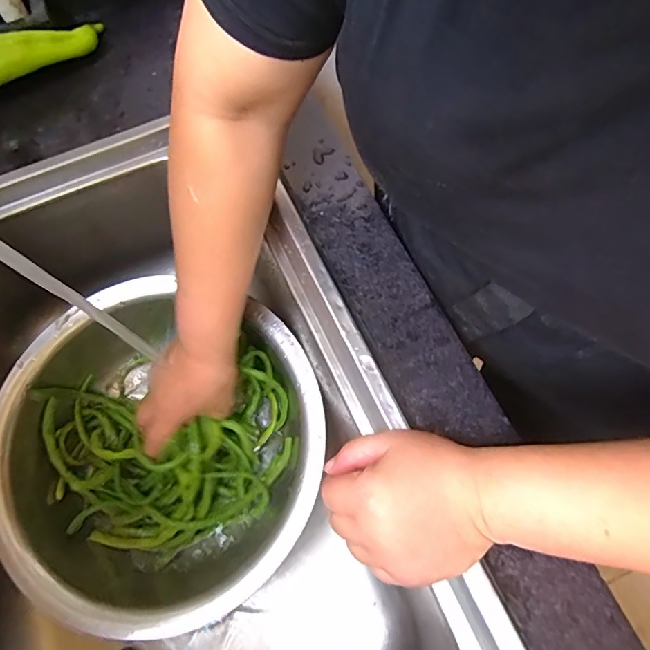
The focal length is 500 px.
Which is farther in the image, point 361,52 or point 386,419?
point 386,419

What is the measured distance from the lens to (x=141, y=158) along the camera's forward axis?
468mm

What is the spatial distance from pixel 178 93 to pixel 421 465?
0.954ft

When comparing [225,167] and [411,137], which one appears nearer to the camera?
[411,137]

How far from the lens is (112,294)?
493mm

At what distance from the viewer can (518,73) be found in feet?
0.585

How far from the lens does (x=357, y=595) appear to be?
498 mm

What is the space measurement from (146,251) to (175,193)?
0.240 m

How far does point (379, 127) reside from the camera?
232 millimetres

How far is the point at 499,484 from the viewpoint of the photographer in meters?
0.296

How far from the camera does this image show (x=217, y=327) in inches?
15.84

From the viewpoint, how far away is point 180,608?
0.411 metres

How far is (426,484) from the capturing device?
30.4cm

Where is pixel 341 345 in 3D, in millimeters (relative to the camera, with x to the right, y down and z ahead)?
(12, 14, 387)

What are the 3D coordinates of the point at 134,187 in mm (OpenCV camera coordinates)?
(-193, -140, 487)

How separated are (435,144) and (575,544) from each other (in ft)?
0.713

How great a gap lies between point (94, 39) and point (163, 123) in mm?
137

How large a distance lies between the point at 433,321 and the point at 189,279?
7.67 inches

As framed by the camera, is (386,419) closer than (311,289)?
Yes

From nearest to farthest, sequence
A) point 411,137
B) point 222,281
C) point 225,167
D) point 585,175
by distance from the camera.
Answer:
1. point 585,175
2. point 411,137
3. point 225,167
4. point 222,281

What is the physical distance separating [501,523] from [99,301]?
40.5 cm

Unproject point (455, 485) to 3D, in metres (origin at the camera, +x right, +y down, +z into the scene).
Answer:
(0.075, 0.092, 0.303)

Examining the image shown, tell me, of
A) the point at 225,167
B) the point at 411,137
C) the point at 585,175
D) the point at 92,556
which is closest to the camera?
the point at 585,175
